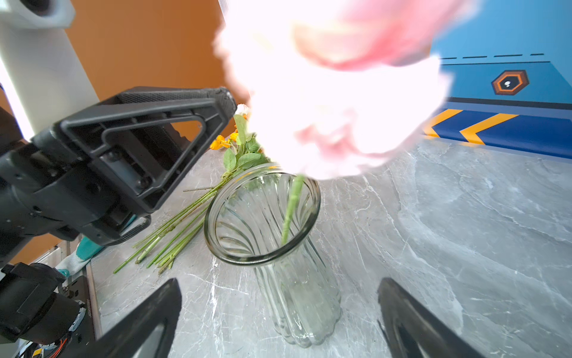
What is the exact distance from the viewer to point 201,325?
318 mm

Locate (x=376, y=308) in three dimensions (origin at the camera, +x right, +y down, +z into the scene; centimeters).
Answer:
(13.3, 17.2, 27.6)

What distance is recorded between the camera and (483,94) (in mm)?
414

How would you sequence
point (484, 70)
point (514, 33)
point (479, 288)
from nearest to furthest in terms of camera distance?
point (479, 288)
point (514, 33)
point (484, 70)

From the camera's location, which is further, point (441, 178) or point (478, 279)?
point (441, 178)

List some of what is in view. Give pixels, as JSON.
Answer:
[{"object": "clear glass vase", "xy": [263, 217]}]

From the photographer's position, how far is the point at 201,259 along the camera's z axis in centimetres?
40.7

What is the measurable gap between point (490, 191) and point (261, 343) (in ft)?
1.478

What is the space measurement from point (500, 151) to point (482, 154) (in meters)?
0.034

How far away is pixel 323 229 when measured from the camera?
0.386 metres

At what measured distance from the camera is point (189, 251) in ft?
1.410

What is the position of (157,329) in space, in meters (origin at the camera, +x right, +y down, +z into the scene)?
(-0.049, 0.057, 0.080)

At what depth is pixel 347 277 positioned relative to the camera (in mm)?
313

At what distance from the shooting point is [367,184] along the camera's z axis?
43.8cm

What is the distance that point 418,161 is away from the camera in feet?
1.471

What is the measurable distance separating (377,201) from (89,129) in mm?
423

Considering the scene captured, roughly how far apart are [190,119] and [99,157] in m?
0.053
